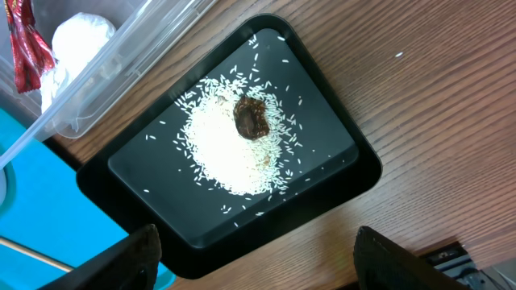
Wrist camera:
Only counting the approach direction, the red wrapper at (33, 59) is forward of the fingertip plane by 7 in.
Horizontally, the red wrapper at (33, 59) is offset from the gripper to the left.
